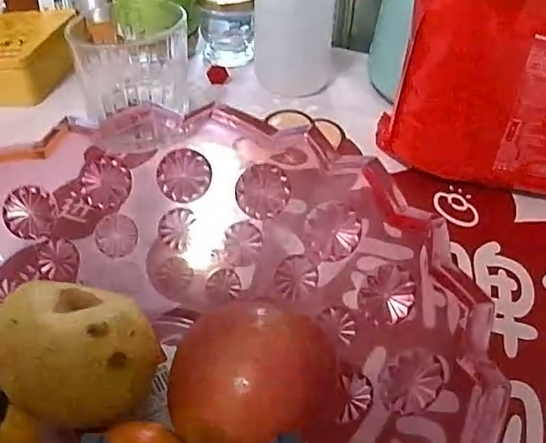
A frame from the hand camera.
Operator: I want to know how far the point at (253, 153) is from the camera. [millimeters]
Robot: 264
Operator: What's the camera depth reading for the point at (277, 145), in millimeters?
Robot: 260
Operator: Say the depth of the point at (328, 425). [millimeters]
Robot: 201
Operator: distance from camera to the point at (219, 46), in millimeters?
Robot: 425
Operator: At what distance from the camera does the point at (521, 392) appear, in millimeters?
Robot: 241
